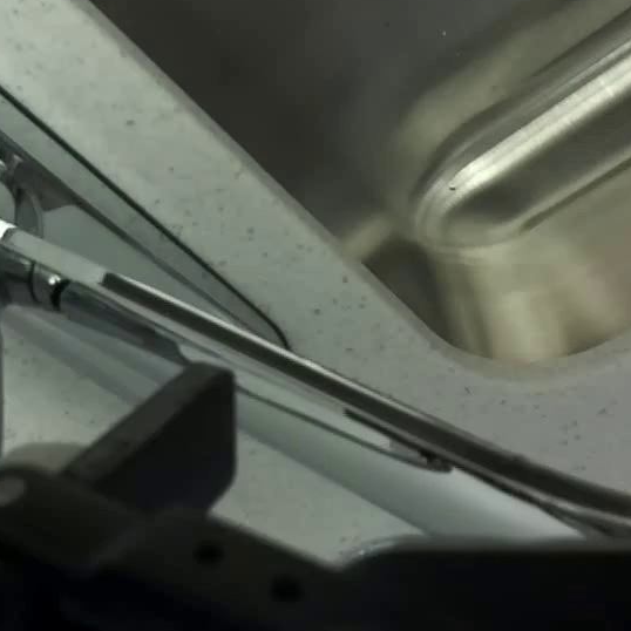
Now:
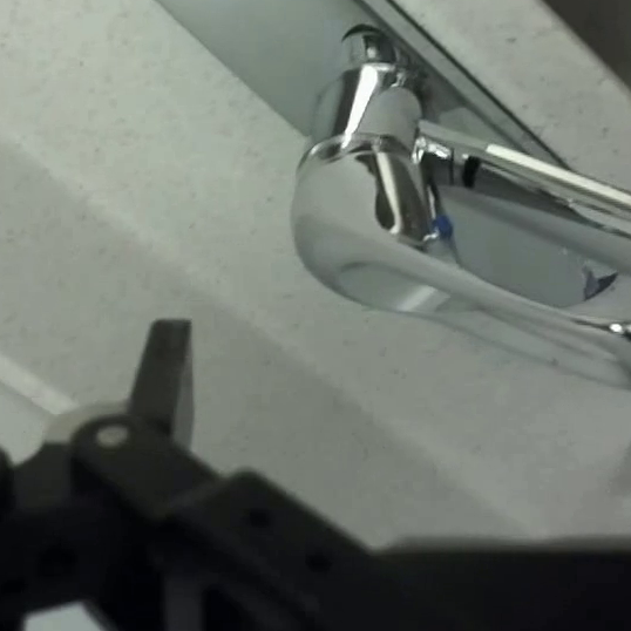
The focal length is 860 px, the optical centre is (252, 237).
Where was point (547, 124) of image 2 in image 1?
[185, 223]
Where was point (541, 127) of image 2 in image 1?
[179, 226]
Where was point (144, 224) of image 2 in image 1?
out of view
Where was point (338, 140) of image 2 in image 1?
out of view
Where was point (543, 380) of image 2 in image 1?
hidden
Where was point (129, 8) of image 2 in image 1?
out of view
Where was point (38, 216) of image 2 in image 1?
out of view
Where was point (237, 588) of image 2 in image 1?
on the gripper
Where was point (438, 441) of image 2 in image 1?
hidden
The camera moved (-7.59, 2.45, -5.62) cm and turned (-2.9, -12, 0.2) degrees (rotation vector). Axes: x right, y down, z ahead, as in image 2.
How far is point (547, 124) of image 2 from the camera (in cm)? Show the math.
Same point in image 1: (185, 223)
Lens distortion: small
Without the rotation = (185, 223) rotated by (2.9, 12, -0.2) degrees = (366, 179)
Disparity in x = 366 - 547 = -181 px
Pixels from centre = 366 - 252 = 114 px
Depth = (focal length * move right - pixels from centre * move ahead) / disparity = (860 * (-7.59) - 114 * (-5.62)) / (-181) = (-6527.4 - (-640.68)) / (-181) = -5886.72 / (-181) = 32.5 cm
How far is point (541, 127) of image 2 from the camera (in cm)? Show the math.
Same point in image 1: (179, 226)
Lens distortion: small
Without the rotation = (179, 226) rotated by (2.9, 12, -0.2) degrees = (360, 182)
Disparity in x = 360 - 541 = -181 px
Pixels from centre = 360 - 252 = 108 px
Depth = (focal length * move right - pixels from centre * move ahead) / disparity = (860 * (-7.59) - 108 * (-5.62)) / (-181) = (-6527.4 - (-606.96)) / (-181) = -5920.44 / (-181) = 32.7 cm
